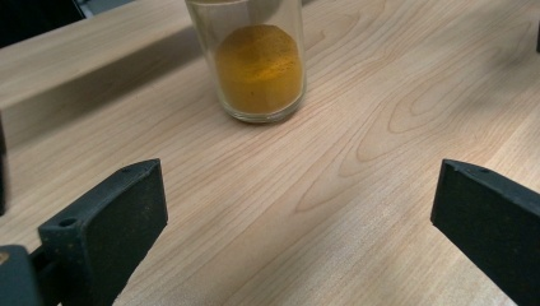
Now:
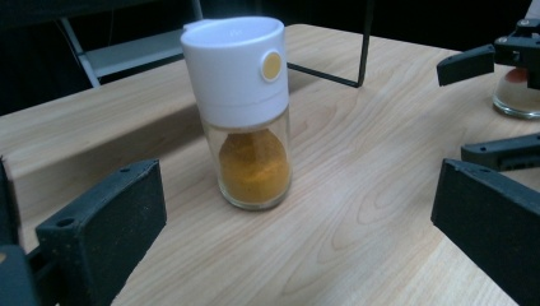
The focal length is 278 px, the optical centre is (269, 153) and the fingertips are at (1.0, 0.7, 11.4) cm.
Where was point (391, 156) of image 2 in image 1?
[430, 59]
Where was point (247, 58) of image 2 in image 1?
out of view
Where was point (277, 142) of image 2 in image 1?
[286, 37]
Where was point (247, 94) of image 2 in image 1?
out of view
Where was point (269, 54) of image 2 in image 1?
out of view
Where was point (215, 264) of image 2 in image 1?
[216, 182]
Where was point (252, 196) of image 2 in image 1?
[257, 104]
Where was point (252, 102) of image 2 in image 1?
out of view
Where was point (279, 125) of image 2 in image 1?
[290, 19]
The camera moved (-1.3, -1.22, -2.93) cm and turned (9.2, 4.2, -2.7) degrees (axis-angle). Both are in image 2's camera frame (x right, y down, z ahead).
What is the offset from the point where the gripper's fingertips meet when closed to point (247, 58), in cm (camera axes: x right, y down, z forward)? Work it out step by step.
Same point in image 1: out of view, so can't triangulate
Estimated depth ≈ 18.0 cm
Right of the camera = (x - centre x) × depth / focal length = (247 - 269) × 18.0 / 278 = -1.4 cm
Down from the camera = (y - centre y) × depth / focal length = (58 - 153) × 18.0 / 278 = -6.2 cm
Offset = (right, down, depth) - fingertips = (-1.4, -6.2, 18.0) - (1.0, 0.7, 11.4) = (-2.4, -6.9, 6.6) cm
Would closing now pinch that exact spot? no
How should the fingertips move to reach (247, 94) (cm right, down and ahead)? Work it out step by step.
Same point in image 1: out of view, so can't triangulate
Estimated depth ≈ 19.7 cm
Right of the camera = (x - centre x) × depth / focal length = (247 - 269) × 19.7 / 278 = -1.6 cm
Down from the camera = (y - centre y) × depth / focal length = (94 - 153) × 19.7 / 278 = -4.2 cm
Offset = (right, down, depth) - fingertips = (-1.6, -4.2, 19.7) - (1.0, 0.7, 11.4) = (-2.6, -4.9, 8.3) cm
Would closing now pinch that exact spot? no
